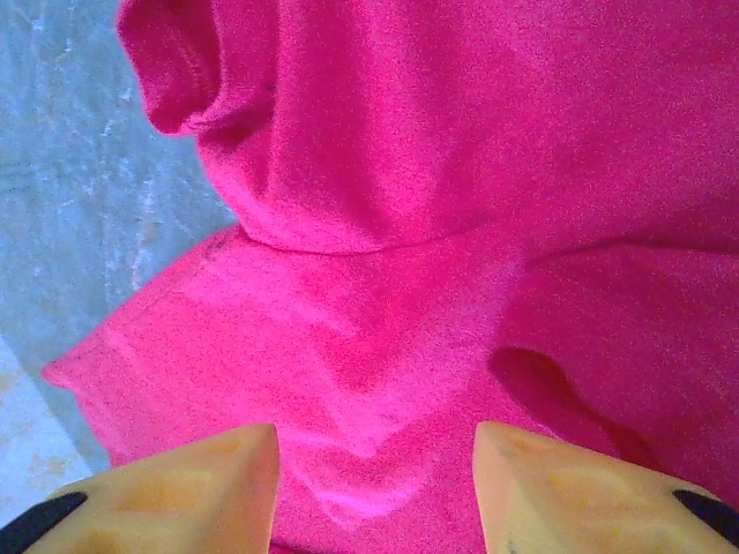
Question: what is distance of point x=180, y=455 to the camera
a. 44 millimeters b. 75 millimeters c. 220 millimeters d. 129 millimeters
Answer: b

Question: In this image, which is closer: point x=1, y=339 or point x=684, y=31?
a. point x=684, y=31 b. point x=1, y=339
Answer: a

Question: How far is point x=1, y=339 located from point x=282, y=217?
a. 683 millimeters b. 354 millimeters
Answer: a

